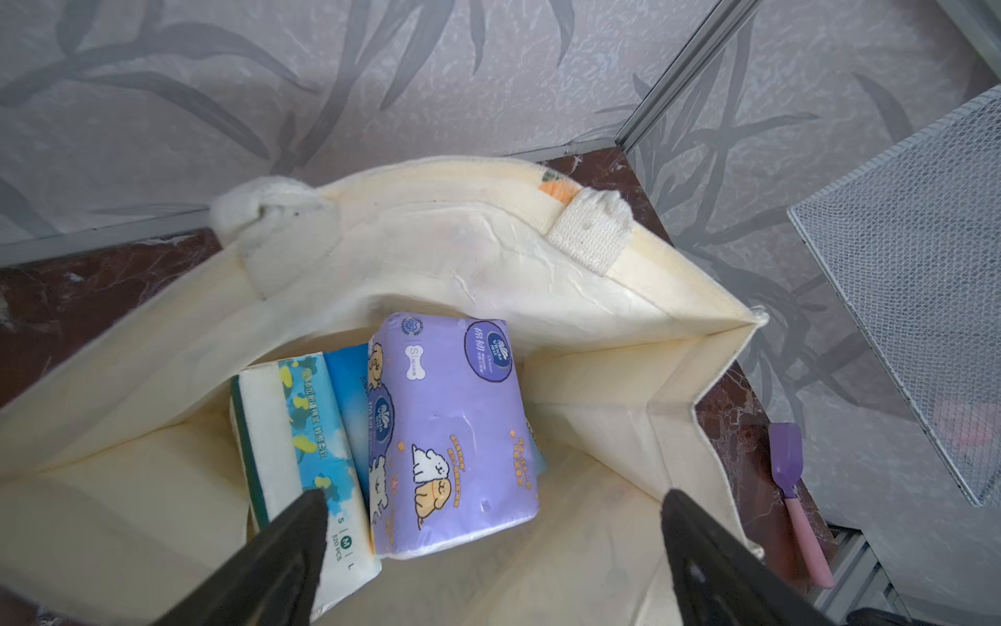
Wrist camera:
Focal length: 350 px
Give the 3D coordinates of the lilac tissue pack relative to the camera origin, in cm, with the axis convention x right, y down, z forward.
(-2.6, 9.7, 20.5)

